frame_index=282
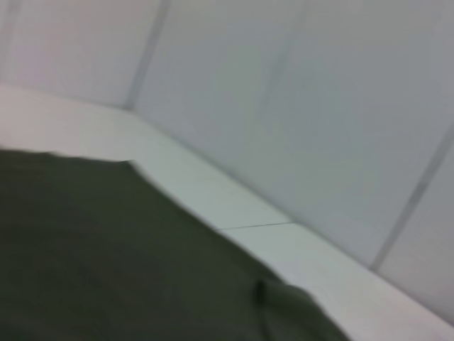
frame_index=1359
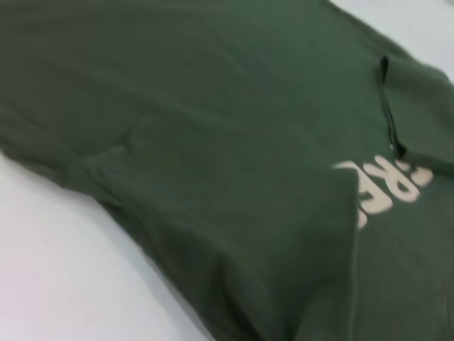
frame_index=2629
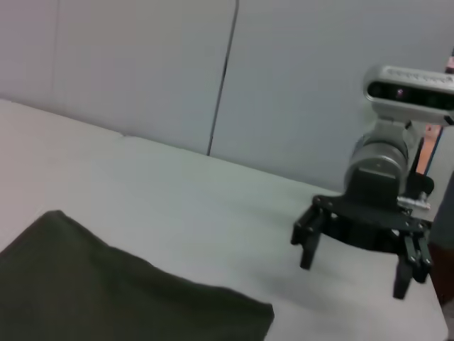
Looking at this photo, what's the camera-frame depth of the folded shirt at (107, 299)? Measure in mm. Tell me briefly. Estimated at 396 millimetres.
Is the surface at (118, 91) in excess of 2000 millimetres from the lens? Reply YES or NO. NO
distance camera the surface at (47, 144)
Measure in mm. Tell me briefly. 765 millimetres or so.
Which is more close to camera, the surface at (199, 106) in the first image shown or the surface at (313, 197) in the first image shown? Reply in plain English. The surface at (313, 197) in the first image shown, it seems.
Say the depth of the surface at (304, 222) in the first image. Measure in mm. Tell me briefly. Somewhere near 923 millimetres.
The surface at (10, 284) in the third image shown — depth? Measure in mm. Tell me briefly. Looks like 391 millimetres.
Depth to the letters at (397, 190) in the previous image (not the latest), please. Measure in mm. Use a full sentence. The camera is 378 millimetres from the letters at (397, 190) in the previous image (not the latest).
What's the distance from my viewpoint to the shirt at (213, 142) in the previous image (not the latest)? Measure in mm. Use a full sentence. The camera is 355 millimetres from the shirt at (213, 142) in the previous image (not the latest).
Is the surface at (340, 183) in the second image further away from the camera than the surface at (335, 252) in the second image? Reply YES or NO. YES
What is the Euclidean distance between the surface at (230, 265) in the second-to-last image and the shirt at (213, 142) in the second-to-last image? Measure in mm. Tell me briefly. About 120 millimetres.
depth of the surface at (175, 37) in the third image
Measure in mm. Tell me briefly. It's about 846 millimetres away.
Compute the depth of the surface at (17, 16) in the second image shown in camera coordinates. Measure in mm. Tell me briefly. 403 millimetres, roughly.
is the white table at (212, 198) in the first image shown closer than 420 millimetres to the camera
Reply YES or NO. NO
